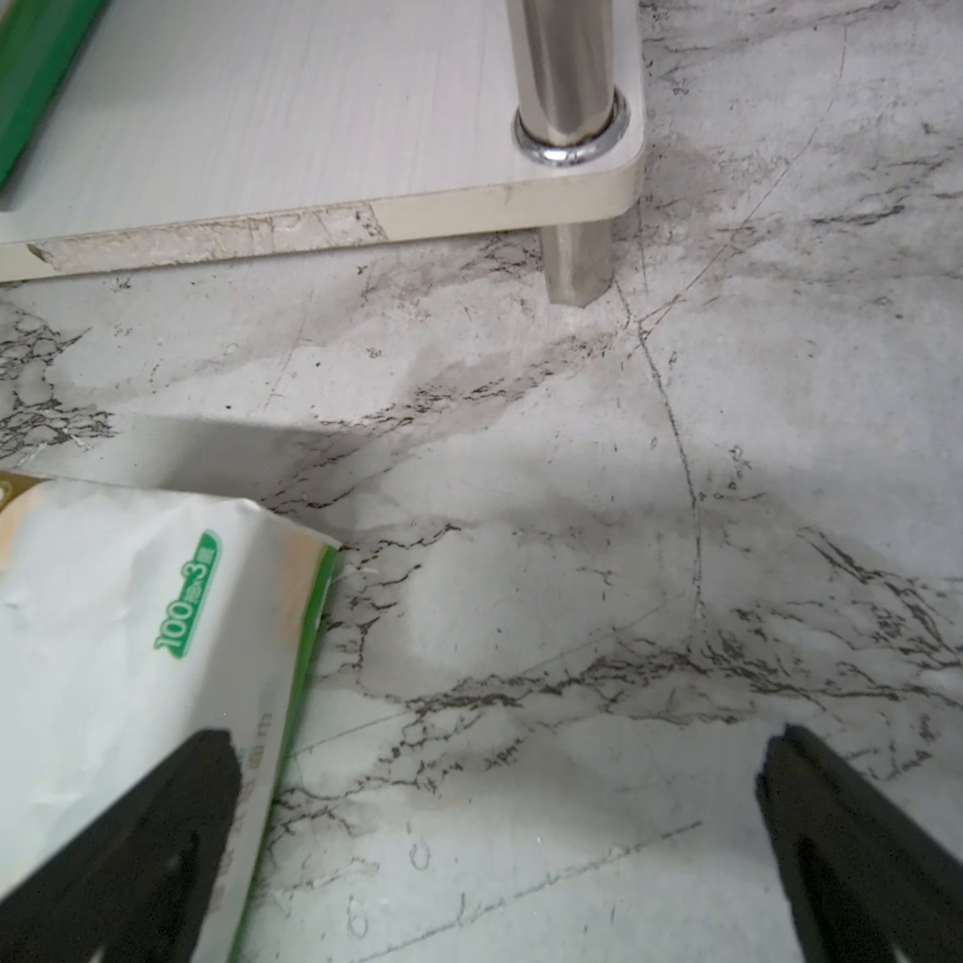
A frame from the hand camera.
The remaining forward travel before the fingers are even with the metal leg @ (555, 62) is 0.092 m.
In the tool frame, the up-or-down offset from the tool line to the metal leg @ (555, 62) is 0.105 m up.
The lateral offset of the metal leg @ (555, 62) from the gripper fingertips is 0.012 m to the right.
